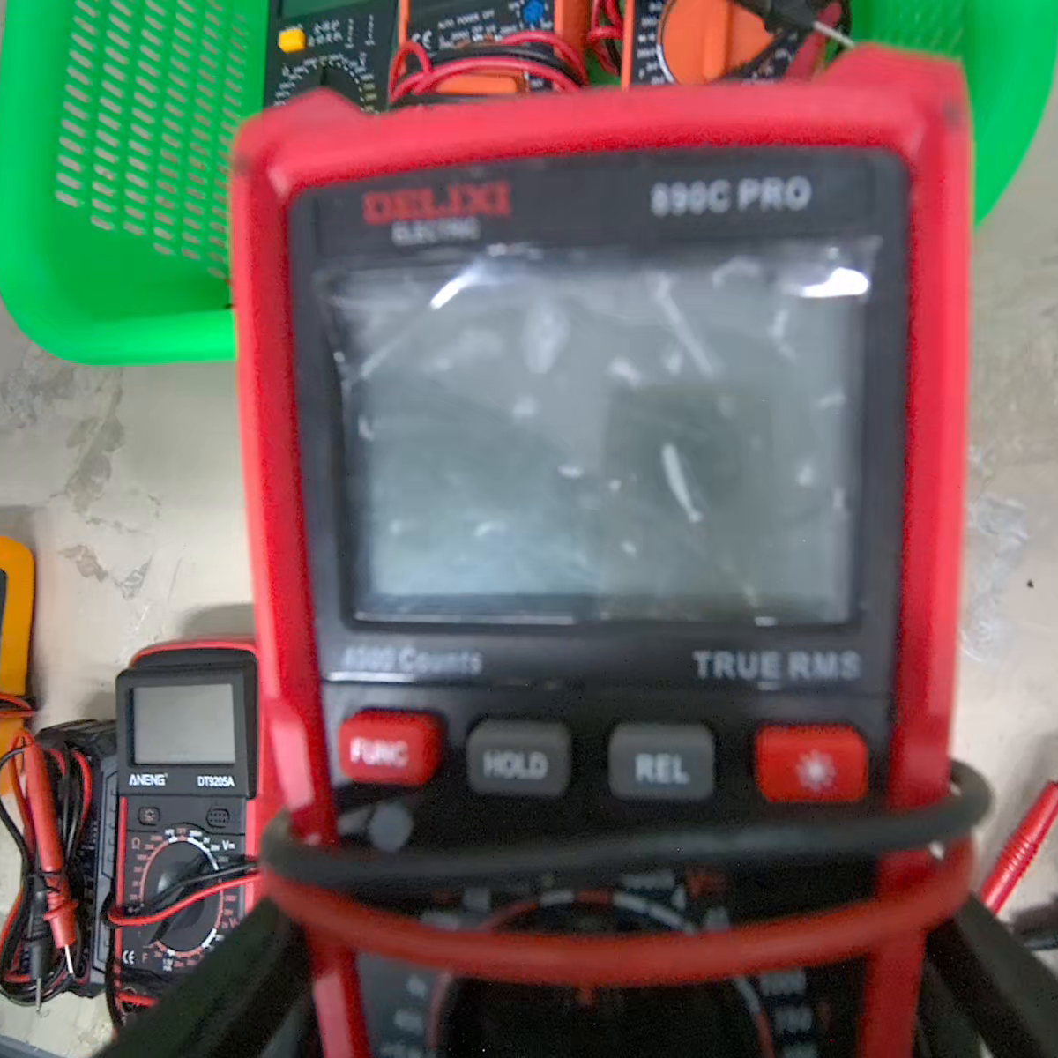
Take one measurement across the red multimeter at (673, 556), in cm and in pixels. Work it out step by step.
Real size ≈ 8.1 cm
Endpoints: (254, 565), (958, 551)
Apparent size = √((958 - 254)² + (565 - 551)²) = 704 px
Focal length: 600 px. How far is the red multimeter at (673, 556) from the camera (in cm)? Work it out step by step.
Distance from the camera = focal length · real size / apparent size = 600 · 8.1 / 704 = 6.9 cm
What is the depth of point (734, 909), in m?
0.067
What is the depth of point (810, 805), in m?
0.066
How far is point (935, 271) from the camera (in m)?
0.062
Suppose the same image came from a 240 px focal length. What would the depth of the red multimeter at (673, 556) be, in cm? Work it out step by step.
Distance from the camera = focal length · real size / apparent size = 240 · 8.1 / 704 = 2.8 cm
